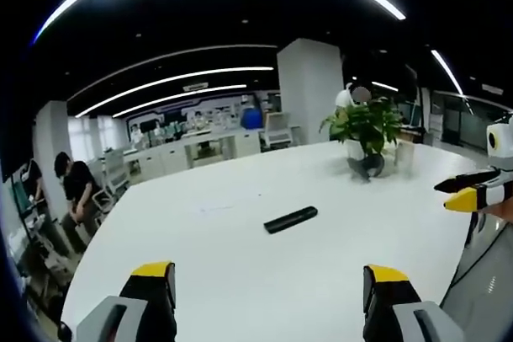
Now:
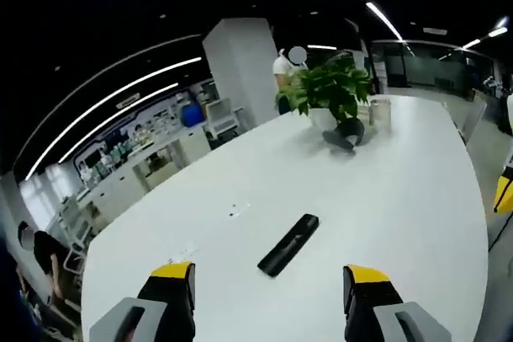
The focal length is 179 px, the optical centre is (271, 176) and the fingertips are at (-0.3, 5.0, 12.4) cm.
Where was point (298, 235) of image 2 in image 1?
[300, 215]
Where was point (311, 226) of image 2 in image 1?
[310, 213]
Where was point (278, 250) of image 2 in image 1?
[281, 220]
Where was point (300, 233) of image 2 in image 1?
[301, 215]
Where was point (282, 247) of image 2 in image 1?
[285, 219]
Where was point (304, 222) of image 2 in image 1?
[307, 210]
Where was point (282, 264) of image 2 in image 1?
[281, 228]
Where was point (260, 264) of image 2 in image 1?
[265, 223]
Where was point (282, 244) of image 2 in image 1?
[286, 218]
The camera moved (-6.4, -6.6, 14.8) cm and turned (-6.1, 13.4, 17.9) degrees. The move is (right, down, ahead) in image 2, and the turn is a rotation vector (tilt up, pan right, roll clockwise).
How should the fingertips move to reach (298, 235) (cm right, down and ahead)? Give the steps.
In image 1: (300, 215)
Lens distortion: small
Corrected for the turn = (300, 215) rotated by (6.1, -13.4, -17.9) degrees = (266, 191)
Shift in y = 191 - 235 = -44 px
Pixels from centre = 191 - 176 = 15 px
Depth = (focal length × move down - pixels from centre × move ahead) / shift = (179 × (-6.6) - 15 × 14.8) / (-44) = (-1181.4 - 222) / (-44) = -1403.4 / (-44) = 31.9 cm
Right of the camera ≈ 5.0 cm
Down from the camera ≈ 11.0 cm
Offset = (right, down, depth) - fingertips = (5.0, 11.0, 31.9) - (-0.3, 5.0, 12.4) = (5.3, 6.0, 19.5) cm
Would the fingertips close on that exact spot? no
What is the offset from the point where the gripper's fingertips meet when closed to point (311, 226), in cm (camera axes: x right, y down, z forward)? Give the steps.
In image 1: (310, 213)
Lens distortion: small
Corrected for the turn = (310, 213) rotated by (6.1, -13.4, -17.9) degrees = (274, 186)
Shift in y = 186 - 226 = -40 px
Pixels from centre = 186 - 176 = 10 px
Depth = (focal length × move down - pixels from centre × move ahead) / shift = (179 × (-6.6) - 10 × 14.8) / (-40) = (-1181.4 - 148) / (-40) = -1329.4 / (-40) = 33.2 cm
Right of the camera ≈ 7.9 cm
Down from the camera ≈ 9.6 cm
Offset = (right, down, depth) - fingertips = (7.9, 9.6, 33.2) - (-0.3, 5.0, 12.4) = (8.2, 4.6, 20.8) cm
Would the fingertips close on that exact spot? no
